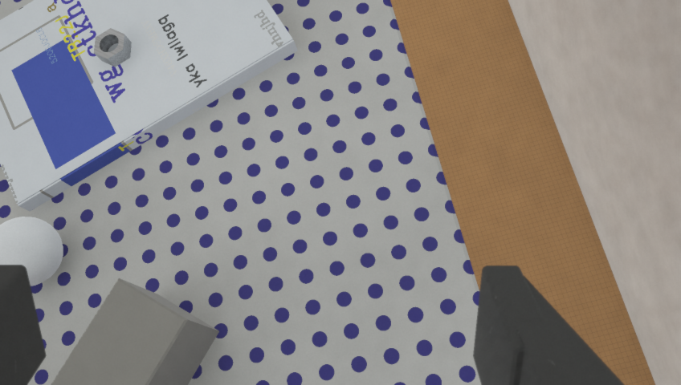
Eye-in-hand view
> Find the left/right offset of the book relative to the tips of the gripper. Use centimetres.
Just about 11.6 centimeters left.
> The ball: left or right of the hand?
Easy: left.
> how far till the fingertips are even with point (393, 346)
Use centimetres.
17.8 centimeters or so.
> On which side, left or right, of the fingers is the nut?
Pretty sure it's left.
> Which direction and how far sideways to align the fingertips with point (393, 346)? Use centimetres.
It's 4.3 centimeters right.
> Can you confirm point (197, 141) lies to the right of the end effector? Reply YES or NO.
NO
> my fingertips and point (263, 20), less than 20 centimeters apart? Reply YES or NO.
NO
